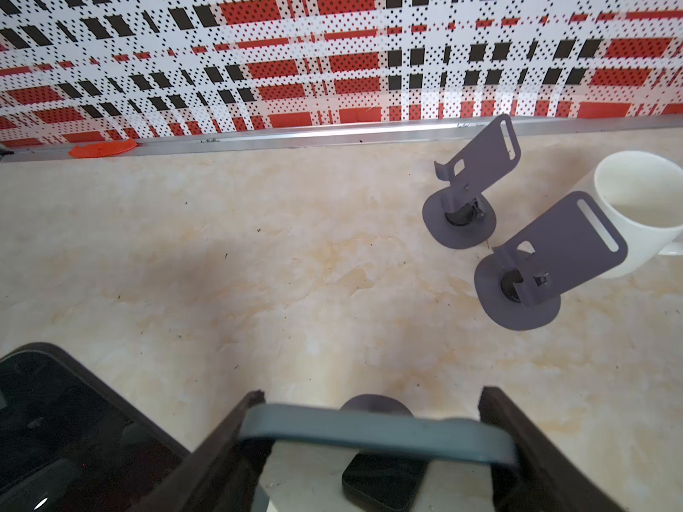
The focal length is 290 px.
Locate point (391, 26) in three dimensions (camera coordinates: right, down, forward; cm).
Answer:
(6.3, -26.7, 34.4)

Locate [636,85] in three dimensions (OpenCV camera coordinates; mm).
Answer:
(406, -220, 344)

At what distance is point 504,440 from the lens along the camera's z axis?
0.065 m

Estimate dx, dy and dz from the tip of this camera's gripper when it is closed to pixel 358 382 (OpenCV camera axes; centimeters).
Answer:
(0.8, 6.7, 18.6)

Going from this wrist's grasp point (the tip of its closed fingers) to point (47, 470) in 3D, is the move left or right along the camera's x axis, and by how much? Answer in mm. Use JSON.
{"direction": "left", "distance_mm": 162}

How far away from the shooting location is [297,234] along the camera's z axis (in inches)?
14.37

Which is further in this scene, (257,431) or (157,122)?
(157,122)

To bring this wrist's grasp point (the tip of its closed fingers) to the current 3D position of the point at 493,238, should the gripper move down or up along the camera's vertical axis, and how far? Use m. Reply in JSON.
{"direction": "up", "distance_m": 0.067}

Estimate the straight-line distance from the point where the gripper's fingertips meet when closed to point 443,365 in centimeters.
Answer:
20.5

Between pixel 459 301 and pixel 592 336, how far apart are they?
4.99 inches

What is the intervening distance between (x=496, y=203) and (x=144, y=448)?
0.377 metres

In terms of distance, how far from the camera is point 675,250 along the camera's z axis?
252 mm

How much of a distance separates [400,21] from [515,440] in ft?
1.355

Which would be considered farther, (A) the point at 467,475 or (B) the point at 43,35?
(B) the point at 43,35

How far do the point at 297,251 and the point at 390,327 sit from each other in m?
0.141

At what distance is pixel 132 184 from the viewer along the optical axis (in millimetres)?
452

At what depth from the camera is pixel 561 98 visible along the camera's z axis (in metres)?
0.381

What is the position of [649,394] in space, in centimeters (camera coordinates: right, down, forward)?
(27.3, 11.5, 22.6)

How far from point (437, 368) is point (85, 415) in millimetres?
251

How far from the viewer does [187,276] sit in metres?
0.368

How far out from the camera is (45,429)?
16.6 centimetres

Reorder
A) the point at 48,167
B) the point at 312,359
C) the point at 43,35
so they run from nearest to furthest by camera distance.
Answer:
1. the point at 312,359
2. the point at 43,35
3. the point at 48,167

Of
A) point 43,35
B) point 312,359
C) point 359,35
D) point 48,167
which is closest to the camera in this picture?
point 312,359

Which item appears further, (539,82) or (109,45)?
(109,45)

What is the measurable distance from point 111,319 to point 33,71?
0.356m

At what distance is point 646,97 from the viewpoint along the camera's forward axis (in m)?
0.351

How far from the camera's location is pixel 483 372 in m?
0.261
